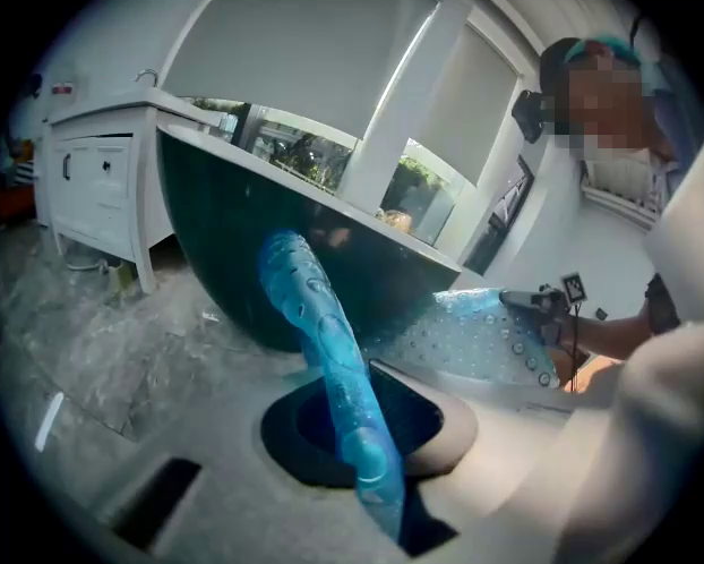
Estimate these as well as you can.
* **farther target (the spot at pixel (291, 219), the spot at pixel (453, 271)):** spot at pixel (453, 271)
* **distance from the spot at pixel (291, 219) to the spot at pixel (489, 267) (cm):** 228
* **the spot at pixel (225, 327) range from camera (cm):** 61
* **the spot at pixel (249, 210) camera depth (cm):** 25
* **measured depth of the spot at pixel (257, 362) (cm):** 55
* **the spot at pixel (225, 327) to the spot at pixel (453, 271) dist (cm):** 93
